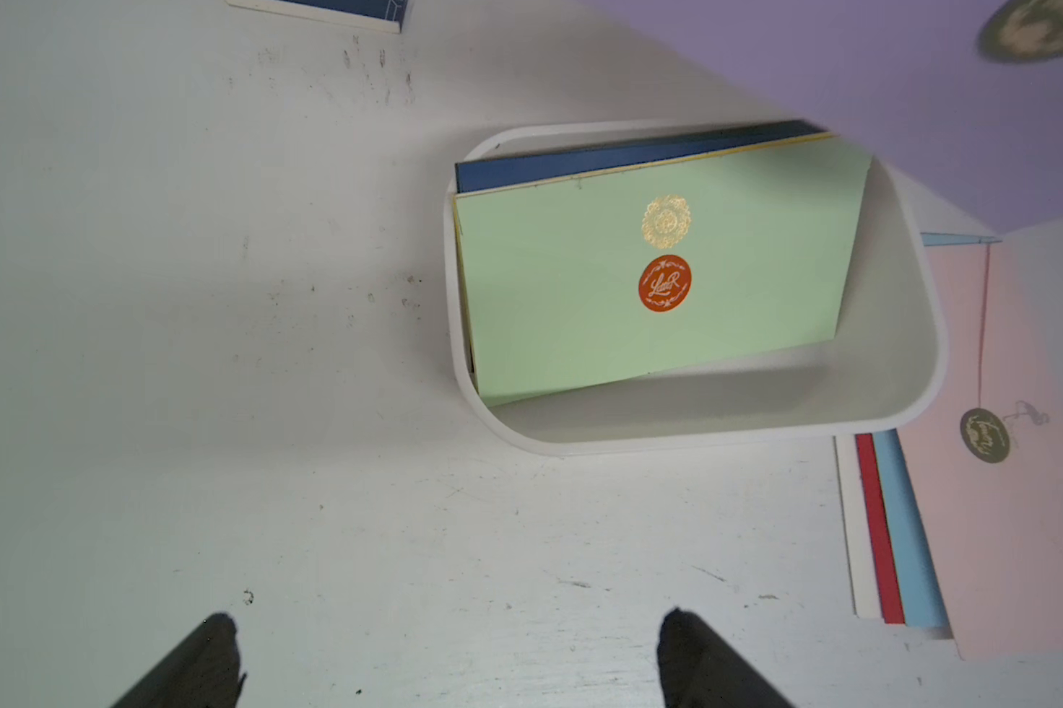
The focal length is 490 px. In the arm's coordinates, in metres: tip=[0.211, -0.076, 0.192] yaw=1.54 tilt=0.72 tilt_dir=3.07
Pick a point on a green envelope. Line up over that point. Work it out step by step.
Green envelope: pixel (564, 310)
Going straight down, the gripper lands at: (450, 546)
Error right in the image ≈ 0.060 m
Error up in the image ≈ 0.113 m
Image right, in the arm's axes = (cos(yaw), sin(yaw)) = (cos(1.54), sin(1.54)) = (0.031, 1.000)
Image up, in the arm's axes = (-sin(yaw), cos(yaw)) = (-1.000, 0.031)
Move = error right × image right + error up × image up = 0.060 × (0.031, 1.000) + 0.113 × (-1.000, 0.031) = (-0.111, 0.064) m
Goal = tip + move = (0.211, -0.076) + (-0.111, 0.064) = (0.100, -0.012) m
Distance to move = √((-0.111)² + 0.064²) = 0.128 m
Already lined up (within 0.02 m)? 0.128 ≥ 0.02, so no
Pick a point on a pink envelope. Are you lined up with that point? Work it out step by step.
Pink envelope: pixel (1036, 535)
Going straight down, the gripper lands at: (450, 546)
Error right in the image ≈ 0.334 m
Error up in the image ≈ 0.004 m
Image right, in the arm's axes = (cos(yaw), sin(yaw)) = (cos(1.54), sin(1.54)) = (0.031, 1.000)
Image up, in the arm's axes = (-sin(yaw), cos(yaw)) = (-1.000, 0.031)
Move = error right × image right + error up × image up = 0.334 × (0.031, 1.000) + 0.004 × (-1.000, 0.031) = (0.006, 0.334) m
Goal = tip + move = (0.211, -0.076) + (0.006, 0.334) = (0.217, 0.258) m
Distance to move = √(0.006² + 0.334²) = 0.334 m
Lined up (within 0.02 m)? 0.334 ≥ 0.02, so no
